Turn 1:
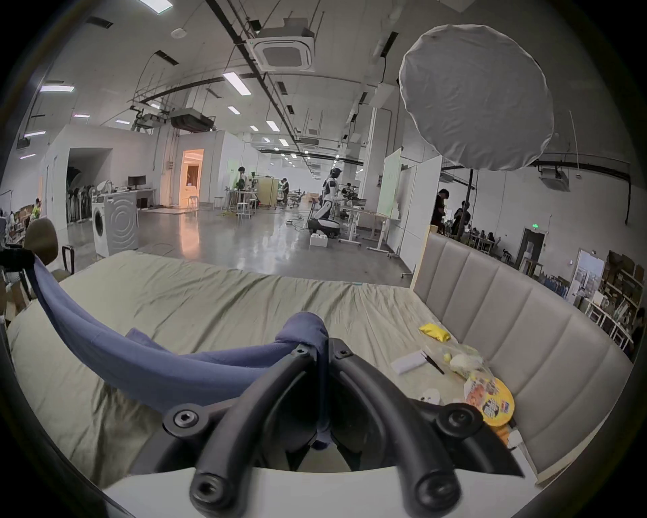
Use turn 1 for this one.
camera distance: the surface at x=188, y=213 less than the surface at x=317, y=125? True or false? true
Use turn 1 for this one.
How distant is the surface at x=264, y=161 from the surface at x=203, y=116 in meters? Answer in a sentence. Going straight from the surface at x=203, y=116 to the surface at x=264, y=161 covers 3.03 m.
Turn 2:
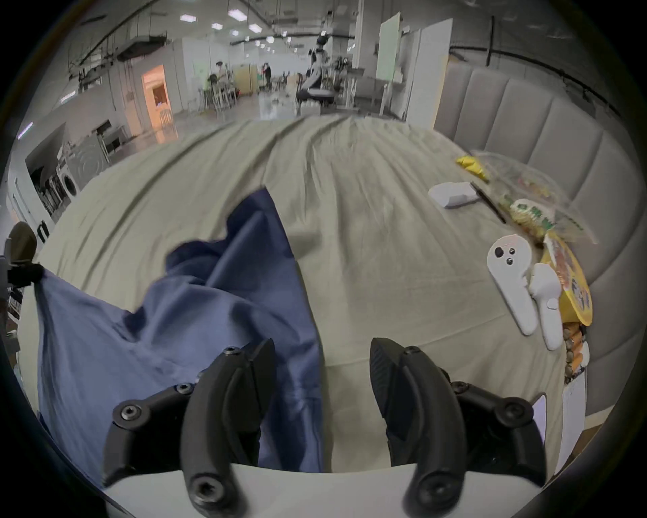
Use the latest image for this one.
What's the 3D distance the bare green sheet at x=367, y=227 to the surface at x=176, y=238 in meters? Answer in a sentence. The estimated distance from the surface at x=176, y=238 to the bare green sheet at x=367, y=227 is 0.25 m.
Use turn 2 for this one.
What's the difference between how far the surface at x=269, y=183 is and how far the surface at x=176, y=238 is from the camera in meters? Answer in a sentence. Along the depth axis, the surface at x=269, y=183 lies beyond the surface at x=176, y=238 by 0.07 m.
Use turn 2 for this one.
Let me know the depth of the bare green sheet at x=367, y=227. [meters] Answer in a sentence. The camera is separated from the bare green sheet at x=367, y=227 by 0.22 m.
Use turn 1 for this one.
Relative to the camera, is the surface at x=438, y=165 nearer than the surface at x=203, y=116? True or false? true
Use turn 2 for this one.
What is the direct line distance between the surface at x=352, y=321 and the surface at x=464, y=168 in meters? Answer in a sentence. The straight-line distance between the surface at x=352, y=321 and the surface at x=464, y=168 is 0.51 m.
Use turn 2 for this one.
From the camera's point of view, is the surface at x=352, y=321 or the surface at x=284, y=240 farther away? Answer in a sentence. Of the surface at x=284, y=240 and the surface at x=352, y=321, the one sitting further away is the surface at x=284, y=240.
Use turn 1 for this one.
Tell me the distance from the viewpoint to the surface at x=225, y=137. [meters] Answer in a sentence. The surface at x=225, y=137 has a depth from the camera of 5.46 m.
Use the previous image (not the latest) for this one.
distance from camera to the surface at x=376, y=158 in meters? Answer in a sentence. The depth of the surface at x=376, y=158 is 5.19 m.
